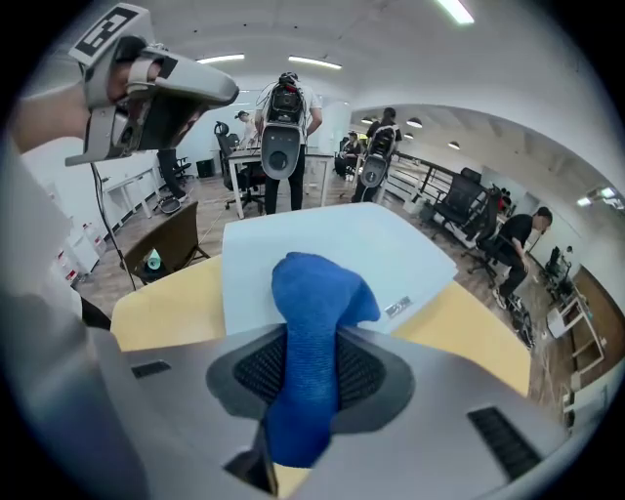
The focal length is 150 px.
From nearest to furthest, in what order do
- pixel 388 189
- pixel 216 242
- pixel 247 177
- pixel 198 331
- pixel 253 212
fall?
pixel 198 331 → pixel 216 242 → pixel 247 177 → pixel 253 212 → pixel 388 189

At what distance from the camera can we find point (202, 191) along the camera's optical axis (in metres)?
2.533

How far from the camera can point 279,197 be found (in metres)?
2.395

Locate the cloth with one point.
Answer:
[313, 303]

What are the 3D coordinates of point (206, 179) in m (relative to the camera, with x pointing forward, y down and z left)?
(3.284, -1.970, 2.980)

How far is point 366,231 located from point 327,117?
214.17 inches

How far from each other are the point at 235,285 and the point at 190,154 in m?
5.612

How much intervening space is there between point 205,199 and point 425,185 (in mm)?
4252

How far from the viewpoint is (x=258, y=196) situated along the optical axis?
6.941 feet

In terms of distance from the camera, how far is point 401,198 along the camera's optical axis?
9.996ft

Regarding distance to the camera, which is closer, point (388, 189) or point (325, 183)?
point (325, 183)

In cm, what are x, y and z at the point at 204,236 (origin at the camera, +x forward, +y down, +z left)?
(144.4, -15.7, 125.3)

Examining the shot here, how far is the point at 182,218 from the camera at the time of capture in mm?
553

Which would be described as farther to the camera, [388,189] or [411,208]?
[388,189]

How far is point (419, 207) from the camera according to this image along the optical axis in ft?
7.825

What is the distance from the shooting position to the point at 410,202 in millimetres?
2432

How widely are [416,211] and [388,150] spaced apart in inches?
52.83

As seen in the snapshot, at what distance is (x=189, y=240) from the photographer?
2.192ft
